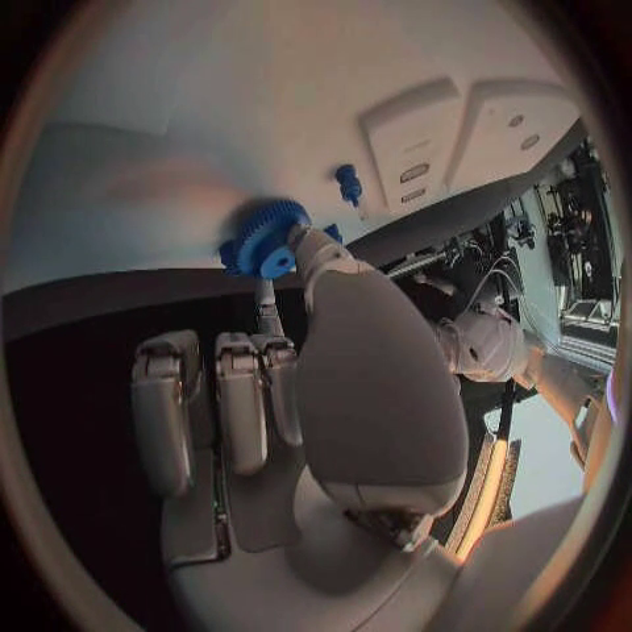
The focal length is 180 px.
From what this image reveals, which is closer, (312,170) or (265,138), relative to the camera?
(265,138)

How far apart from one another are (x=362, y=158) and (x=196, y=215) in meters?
0.11

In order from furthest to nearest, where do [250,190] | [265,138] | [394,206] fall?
[394,206] > [250,190] > [265,138]

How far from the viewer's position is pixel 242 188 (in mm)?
86

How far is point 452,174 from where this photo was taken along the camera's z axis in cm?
10.7

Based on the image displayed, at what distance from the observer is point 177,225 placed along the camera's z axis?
0.09 metres

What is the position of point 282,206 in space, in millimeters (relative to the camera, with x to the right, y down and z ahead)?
(-20, -62, 114)

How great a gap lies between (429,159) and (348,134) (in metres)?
0.07

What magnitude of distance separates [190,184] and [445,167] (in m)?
0.18

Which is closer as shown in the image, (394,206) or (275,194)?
(275,194)

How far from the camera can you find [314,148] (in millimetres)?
76

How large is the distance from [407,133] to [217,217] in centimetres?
11.9

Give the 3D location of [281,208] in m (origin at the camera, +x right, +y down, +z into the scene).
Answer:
(-0.021, -0.060, 0.114)

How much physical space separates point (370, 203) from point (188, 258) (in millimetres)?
169

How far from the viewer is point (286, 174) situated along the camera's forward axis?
0.09 metres

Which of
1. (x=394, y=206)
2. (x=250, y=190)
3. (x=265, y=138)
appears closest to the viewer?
(x=265, y=138)

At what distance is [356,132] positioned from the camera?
71mm

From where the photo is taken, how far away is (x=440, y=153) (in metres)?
0.08

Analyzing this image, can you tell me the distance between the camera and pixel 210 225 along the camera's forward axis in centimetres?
10.2

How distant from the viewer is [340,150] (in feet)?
0.27

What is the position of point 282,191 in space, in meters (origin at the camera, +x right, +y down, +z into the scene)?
(-0.019, -0.064, 0.102)

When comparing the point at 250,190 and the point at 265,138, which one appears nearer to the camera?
the point at 265,138
